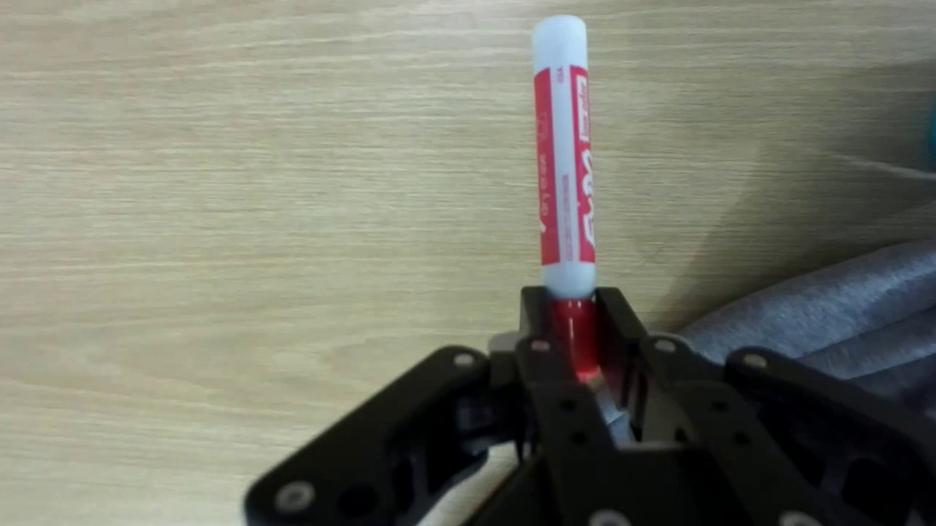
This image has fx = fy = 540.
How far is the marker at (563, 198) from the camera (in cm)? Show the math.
Physical size ~ 1.6 cm
Endpoints: (539, 199), (592, 197)
Apparent size = sqrt((592 - 539)**2 + (199 - 197)**2) = 53 px
Distance from the camera = focal length * physical size / apparent size = 540 * 1.6 / 53 = 16.3 cm
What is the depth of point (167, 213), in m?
0.289
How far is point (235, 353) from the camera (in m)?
0.317
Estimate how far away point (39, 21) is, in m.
0.260
